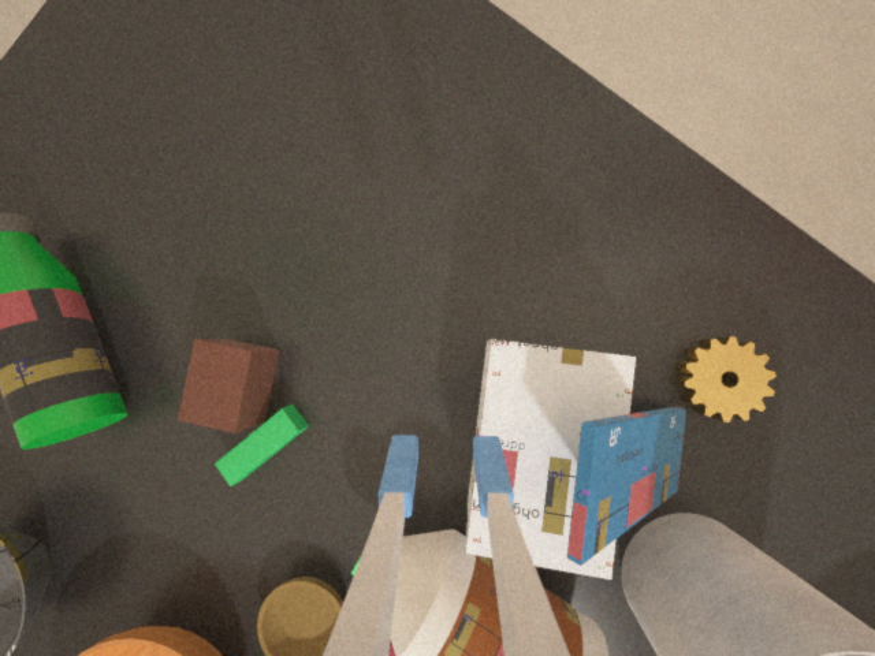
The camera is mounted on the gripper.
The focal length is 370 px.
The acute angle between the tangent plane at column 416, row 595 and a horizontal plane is 41 degrees.
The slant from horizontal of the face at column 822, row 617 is 89 degrees.
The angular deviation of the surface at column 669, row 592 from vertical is 1 degree.
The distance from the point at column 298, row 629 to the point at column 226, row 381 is 17 cm.
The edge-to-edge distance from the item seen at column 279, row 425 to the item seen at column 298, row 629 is 7 cm.
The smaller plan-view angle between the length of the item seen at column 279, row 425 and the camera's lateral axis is 39 degrees.
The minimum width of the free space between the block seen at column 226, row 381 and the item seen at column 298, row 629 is 10 cm.
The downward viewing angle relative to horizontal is 84 degrees.
